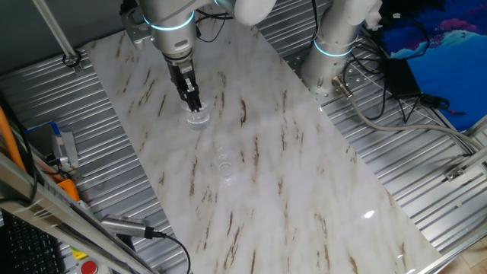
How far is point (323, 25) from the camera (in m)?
1.016
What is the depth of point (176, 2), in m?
0.631
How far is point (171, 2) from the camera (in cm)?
62.6
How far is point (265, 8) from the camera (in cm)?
64.6
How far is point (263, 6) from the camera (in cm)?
63.5
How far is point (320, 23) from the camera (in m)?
1.030
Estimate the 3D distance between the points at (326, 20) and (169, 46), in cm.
49.8
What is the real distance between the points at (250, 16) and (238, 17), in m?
0.023
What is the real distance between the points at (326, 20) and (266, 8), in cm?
41.0
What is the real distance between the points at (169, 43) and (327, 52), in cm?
55.0
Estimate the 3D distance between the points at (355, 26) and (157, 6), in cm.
59.4
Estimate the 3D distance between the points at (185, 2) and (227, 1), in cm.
8.2
